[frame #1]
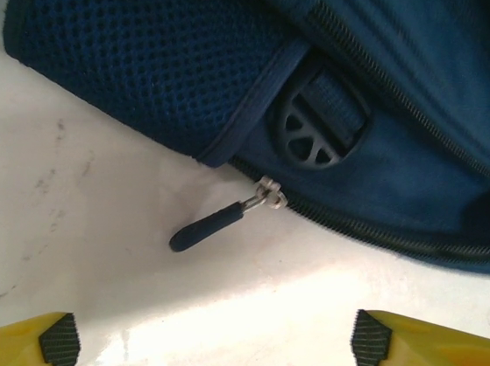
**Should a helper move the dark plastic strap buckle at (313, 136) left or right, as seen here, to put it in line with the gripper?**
left

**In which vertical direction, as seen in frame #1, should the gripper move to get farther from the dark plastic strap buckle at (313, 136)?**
down

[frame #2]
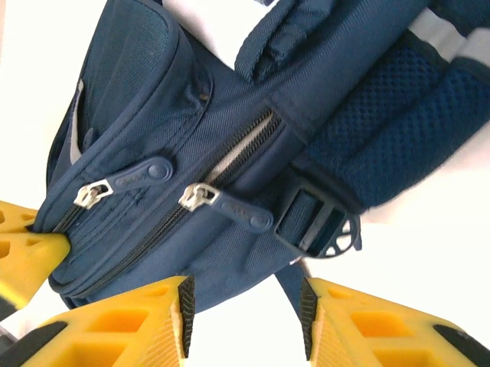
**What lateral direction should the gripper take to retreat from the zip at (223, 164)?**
right

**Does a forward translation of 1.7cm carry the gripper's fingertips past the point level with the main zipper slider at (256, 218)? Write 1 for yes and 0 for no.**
0

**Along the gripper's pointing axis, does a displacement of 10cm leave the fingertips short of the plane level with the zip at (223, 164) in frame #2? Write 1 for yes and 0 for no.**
0

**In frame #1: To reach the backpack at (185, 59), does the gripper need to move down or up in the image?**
up

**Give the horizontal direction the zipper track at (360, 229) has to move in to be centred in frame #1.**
left

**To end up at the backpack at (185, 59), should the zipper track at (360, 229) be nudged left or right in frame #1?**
left

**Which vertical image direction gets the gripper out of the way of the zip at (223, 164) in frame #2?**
down

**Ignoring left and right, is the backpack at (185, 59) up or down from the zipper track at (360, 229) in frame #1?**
up

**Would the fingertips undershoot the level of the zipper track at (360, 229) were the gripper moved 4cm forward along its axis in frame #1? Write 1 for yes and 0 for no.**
1

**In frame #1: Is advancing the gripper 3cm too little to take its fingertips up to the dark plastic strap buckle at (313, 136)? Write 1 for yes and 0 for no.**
1

